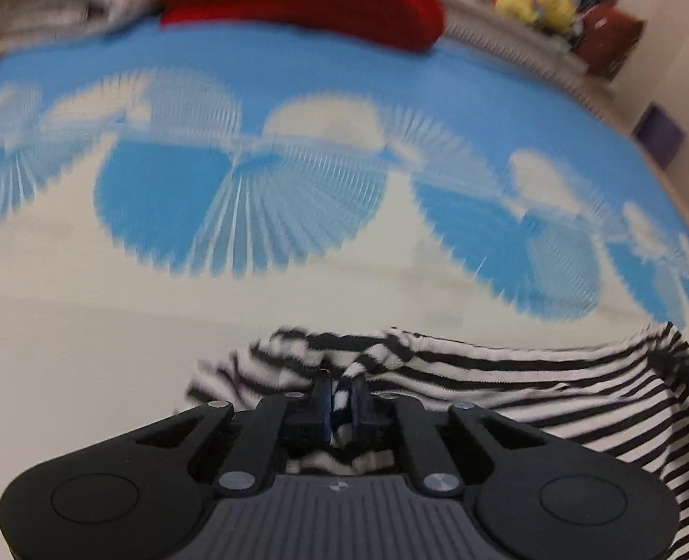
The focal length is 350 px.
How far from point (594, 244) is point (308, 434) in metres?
0.446

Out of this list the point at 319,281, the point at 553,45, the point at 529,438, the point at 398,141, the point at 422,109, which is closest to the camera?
the point at 529,438

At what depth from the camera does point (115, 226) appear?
0.663 feet

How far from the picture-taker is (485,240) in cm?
30.1

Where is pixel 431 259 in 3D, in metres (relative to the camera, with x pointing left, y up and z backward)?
(-0.067, 0.016, -0.266)

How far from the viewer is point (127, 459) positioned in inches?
2.22

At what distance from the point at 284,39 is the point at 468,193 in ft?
1.301

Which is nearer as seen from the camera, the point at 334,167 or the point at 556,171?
the point at 334,167

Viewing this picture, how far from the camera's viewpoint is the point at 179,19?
0.447 meters

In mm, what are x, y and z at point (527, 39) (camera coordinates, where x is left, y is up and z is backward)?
(-672, 899, -931)

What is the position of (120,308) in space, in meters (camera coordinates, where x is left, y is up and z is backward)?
(0.131, -0.015, -0.174)

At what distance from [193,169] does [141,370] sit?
0.163 metres

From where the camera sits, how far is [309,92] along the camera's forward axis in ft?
1.206

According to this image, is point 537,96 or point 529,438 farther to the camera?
point 537,96

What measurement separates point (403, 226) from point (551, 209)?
24.0 cm

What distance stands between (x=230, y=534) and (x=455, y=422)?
0.210ft

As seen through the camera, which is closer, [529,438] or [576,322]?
[529,438]

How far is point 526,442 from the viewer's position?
0.071 metres

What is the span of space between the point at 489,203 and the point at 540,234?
0.070m

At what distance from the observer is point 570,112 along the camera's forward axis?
2.498ft

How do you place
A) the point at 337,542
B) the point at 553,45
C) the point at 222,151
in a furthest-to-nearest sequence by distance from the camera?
the point at 553,45 → the point at 222,151 → the point at 337,542

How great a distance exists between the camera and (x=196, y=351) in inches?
6.88

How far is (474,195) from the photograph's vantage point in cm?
33.8
